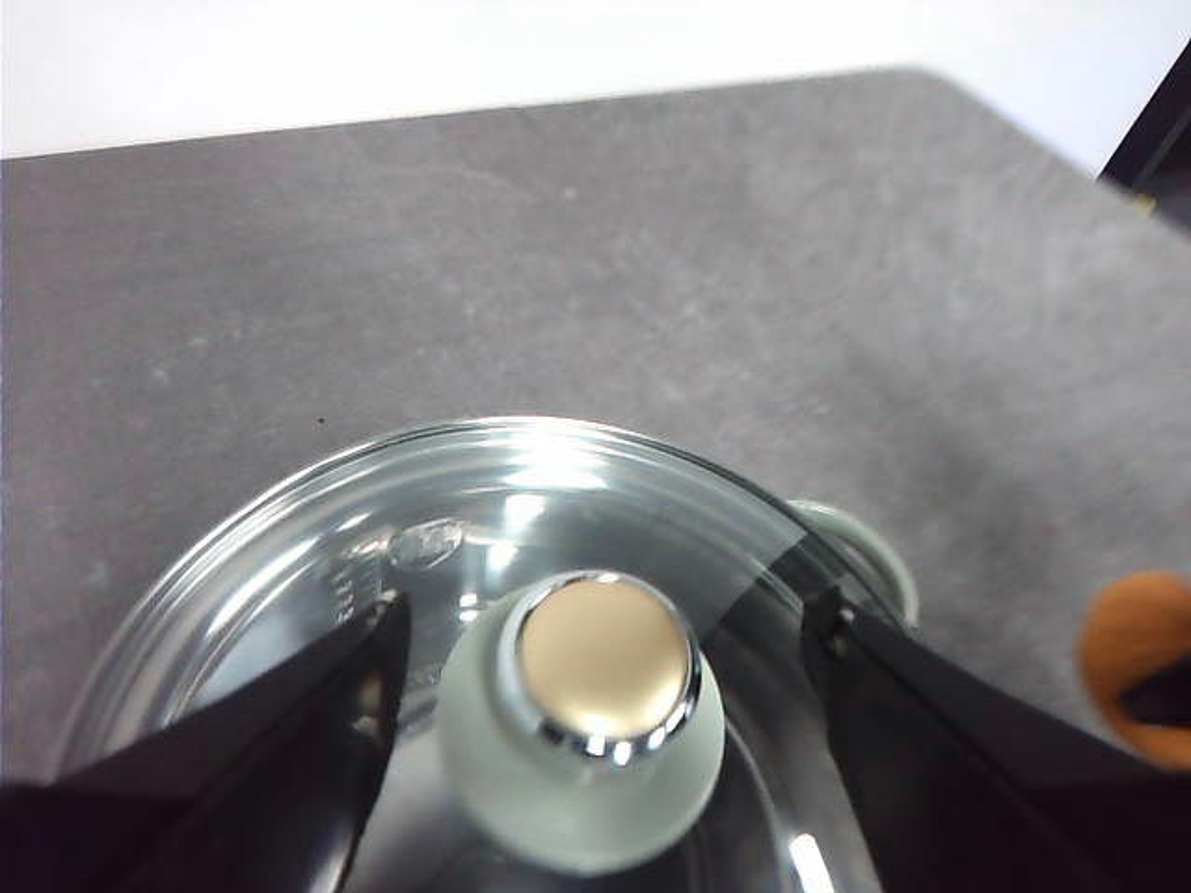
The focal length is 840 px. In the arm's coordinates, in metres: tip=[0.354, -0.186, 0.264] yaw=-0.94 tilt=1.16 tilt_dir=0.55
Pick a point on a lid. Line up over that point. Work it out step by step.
Lid: pixel (609, 730)
Going straight down, the gripper lands at: (545, 820)
Offset right in the picture: about 0.010 m
Offset up in the picture: about 0.009 m
Picture right, in the arm's axes = (cos(yaw), sin(yaw)) = (cos(-0.94), sin(-0.94)) = (0.590, -0.808)
Picture up, in the arm's axes = (-sin(yaw), cos(yaw)) = (0.808, 0.590)
Move = offset right * picture right + offset up * picture up = 0.010 * (0.590, -0.808) + 0.009 * (0.808, 0.590) = (0.013, -0.003) m
New position = tip + move = (0.354, -0.186) + (0.013, -0.003) = (0.367, -0.189) m
Distance to move = sqrt(0.013^2 + (-0.003)^2) = 0.013 m
Lined up already (within 0.02 m)? 0.013 < 0.02, so yes
